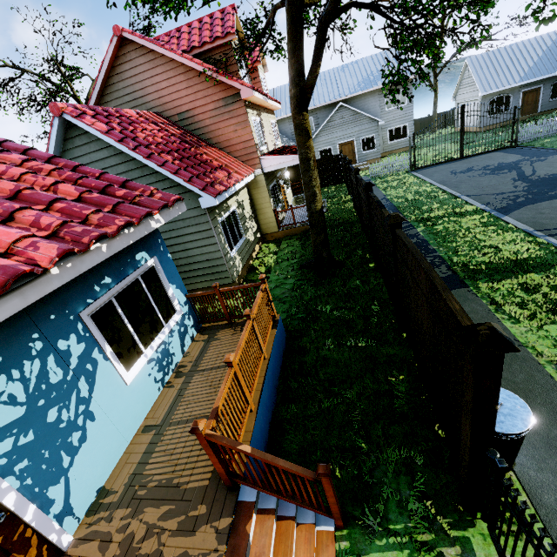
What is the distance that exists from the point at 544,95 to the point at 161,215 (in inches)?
1451

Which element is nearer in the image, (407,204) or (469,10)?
(469,10)

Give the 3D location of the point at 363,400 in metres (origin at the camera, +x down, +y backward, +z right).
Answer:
(2.05, -4.67, 1.42)

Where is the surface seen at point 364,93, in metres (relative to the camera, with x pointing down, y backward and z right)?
(-17.95, -27.03, 8.32)

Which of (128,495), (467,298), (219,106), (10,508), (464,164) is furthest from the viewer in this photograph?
(464,164)

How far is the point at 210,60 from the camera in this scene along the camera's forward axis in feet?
37.1

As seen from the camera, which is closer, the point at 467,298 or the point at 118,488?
the point at 118,488

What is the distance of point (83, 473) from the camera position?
358cm

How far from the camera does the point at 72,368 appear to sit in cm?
365

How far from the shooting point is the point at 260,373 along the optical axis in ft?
16.1

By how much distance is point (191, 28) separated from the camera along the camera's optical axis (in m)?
11.4

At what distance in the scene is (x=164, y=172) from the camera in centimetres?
797

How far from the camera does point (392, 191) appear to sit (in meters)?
16.8

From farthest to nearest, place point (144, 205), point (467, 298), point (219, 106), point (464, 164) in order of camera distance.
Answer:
point (464, 164)
point (219, 106)
point (467, 298)
point (144, 205)

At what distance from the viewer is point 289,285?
30.2 ft

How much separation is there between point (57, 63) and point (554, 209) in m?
32.9

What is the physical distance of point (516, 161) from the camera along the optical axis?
16.1m

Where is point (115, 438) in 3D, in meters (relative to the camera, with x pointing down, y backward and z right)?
(2.35, -4.09, -2.40)

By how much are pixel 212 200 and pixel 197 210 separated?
0.81m

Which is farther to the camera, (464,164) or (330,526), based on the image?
(464,164)

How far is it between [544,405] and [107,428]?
638 cm

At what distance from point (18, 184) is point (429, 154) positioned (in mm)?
27213

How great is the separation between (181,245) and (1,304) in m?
6.99
